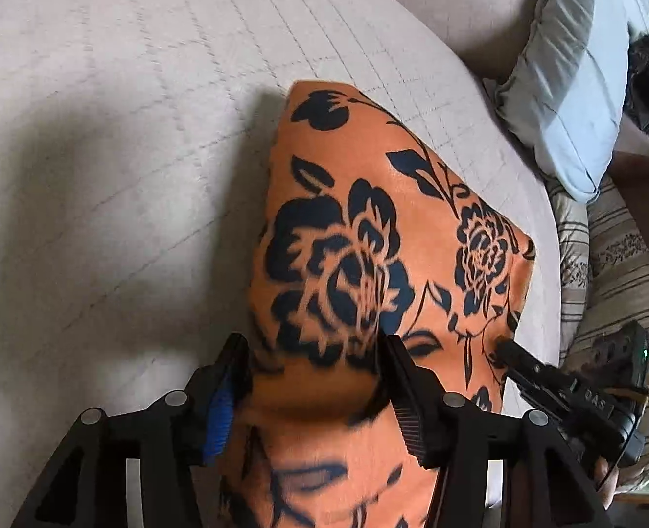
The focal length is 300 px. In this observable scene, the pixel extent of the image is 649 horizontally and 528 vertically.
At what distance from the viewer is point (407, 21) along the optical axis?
0.285m

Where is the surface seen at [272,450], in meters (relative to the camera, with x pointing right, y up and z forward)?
(-0.016, -0.060, 0.083)

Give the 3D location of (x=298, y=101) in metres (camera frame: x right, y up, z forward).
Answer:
(-0.010, 0.070, 0.117)

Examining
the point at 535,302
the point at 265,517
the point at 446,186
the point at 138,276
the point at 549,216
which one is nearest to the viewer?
the point at 265,517

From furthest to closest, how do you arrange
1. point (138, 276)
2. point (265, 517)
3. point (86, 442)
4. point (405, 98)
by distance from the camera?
point (405, 98), point (138, 276), point (265, 517), point (86, 442)

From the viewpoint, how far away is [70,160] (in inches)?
3.70

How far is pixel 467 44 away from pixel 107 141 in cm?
49.5

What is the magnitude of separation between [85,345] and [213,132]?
0.117m

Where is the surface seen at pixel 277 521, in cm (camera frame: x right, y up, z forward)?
(-1.5, -8.8, 7.5)

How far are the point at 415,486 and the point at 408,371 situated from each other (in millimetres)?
87

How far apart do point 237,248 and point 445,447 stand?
0.118 metres

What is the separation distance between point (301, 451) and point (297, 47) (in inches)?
9.13

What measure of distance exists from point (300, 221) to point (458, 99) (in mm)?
334

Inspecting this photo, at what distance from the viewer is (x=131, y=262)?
0.110 meters

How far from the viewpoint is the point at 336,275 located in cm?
9.7

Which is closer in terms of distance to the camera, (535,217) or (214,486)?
(214,486)

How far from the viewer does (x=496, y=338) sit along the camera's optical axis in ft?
0.654

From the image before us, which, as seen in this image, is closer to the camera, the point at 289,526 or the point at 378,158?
the point at 289,526

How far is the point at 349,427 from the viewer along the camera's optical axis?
0.299 ft

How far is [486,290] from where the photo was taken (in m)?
0.178

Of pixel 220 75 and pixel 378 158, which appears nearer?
pixel 378 158

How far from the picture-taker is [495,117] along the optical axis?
0.382m

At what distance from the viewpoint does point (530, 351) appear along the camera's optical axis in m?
0.350
